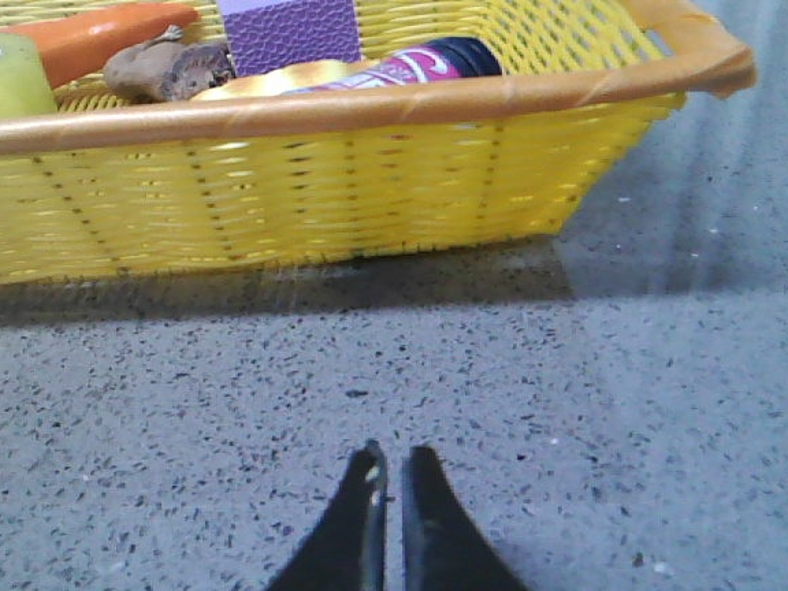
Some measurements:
For the yellow basket at pixel [286, 193] versus the dark bottle at pixel [422, 62], the item nearer the tool tip is the yellow basket.
